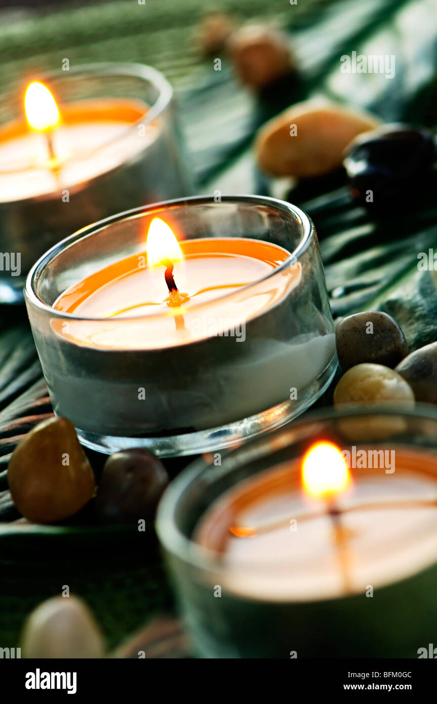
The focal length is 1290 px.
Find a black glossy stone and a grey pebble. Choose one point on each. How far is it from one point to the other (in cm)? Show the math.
Black glossy stone: pixel (390, 165), depth ≈ 29.6 cm
Grey pebble: pixel (369, 340), depth ≈ 23.1 cm
Offset across the image ≈ 4.3 cm
Depth offset = 29.6 - 23.1 = 6.5 cm
Total distance = √(offset across the image² + depth offset²) = √(4.3² + 6.5²) = 7.8 cm
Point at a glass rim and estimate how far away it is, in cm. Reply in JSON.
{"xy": [151, 209], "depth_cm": 25.4}
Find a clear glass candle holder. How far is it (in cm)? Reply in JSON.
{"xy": [196, 369], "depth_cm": 21.2}
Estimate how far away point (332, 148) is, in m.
0.321
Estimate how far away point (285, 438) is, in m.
0.187
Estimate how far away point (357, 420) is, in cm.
18.6
